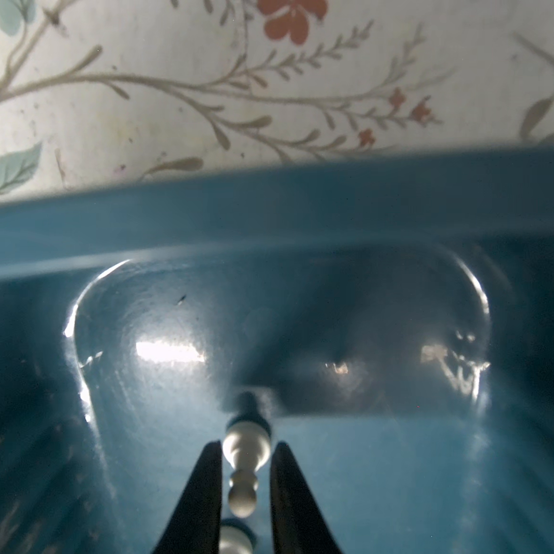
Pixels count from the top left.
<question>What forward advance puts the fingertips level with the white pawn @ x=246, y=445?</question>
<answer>0.7 cm.</answer>
